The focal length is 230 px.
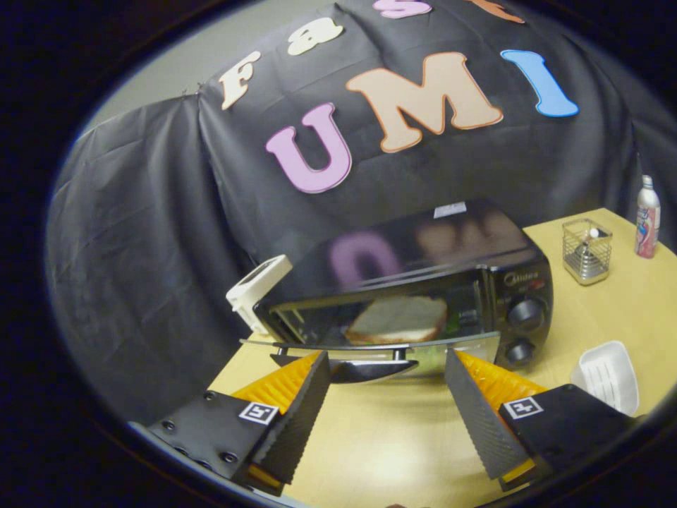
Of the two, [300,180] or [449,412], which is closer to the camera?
[449,412]

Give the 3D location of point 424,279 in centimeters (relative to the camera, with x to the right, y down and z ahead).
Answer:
(7.0, 2.4, 17.9)

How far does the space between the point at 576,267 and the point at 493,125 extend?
0.508 m

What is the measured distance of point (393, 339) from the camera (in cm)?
25.0

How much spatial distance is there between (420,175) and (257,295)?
2.047 ft

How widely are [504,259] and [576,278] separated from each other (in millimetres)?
323

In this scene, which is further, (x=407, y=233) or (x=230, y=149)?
(x=230, y=149)

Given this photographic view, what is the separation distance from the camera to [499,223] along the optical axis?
0.704 feet

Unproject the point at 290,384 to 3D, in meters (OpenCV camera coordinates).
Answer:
(-0.029, 0.074, 0.099)

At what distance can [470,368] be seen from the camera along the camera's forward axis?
9.6 cm

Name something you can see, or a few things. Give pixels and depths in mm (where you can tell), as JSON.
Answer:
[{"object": "sandwich", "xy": [398, 318], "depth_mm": 278}, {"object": "white block", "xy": [259, 288], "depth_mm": 613}, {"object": "bottle", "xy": [647, 217]}, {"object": "wire holder", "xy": [587, 251]}, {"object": "toaster oven door", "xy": [383, 352]}, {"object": "white tray", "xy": [608, 377]}]

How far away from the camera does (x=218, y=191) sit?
952 mm

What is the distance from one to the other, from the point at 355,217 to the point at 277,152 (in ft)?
1.419

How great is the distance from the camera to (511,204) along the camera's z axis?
0.554 metres

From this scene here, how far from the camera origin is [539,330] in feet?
0.491

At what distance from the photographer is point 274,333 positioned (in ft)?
1.062

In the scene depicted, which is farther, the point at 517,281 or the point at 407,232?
the point at 407,232

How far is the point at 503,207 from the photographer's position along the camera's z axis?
22.55 inches
